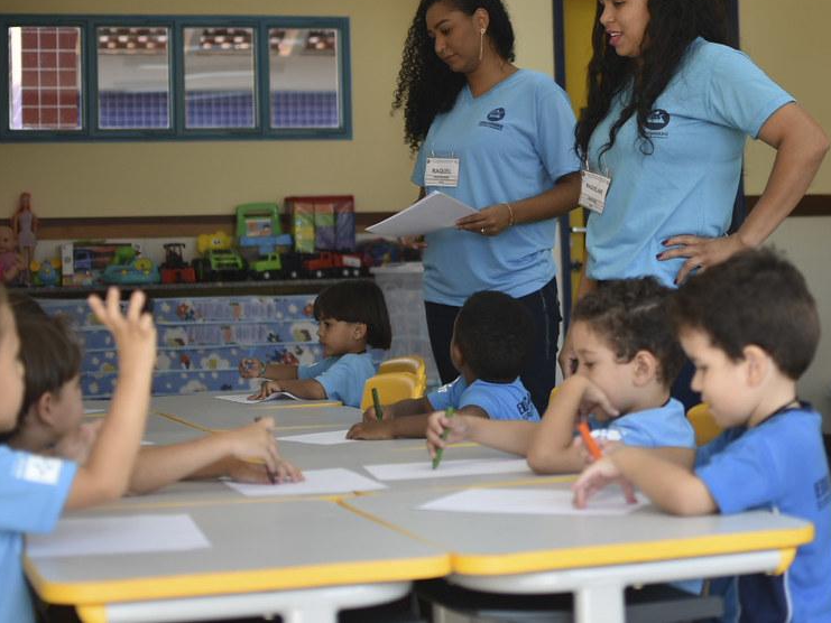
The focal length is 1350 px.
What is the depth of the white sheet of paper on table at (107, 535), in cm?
170.8
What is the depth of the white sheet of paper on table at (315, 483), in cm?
210.5
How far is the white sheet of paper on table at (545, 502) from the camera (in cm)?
186.1
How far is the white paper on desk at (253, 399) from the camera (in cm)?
385.5
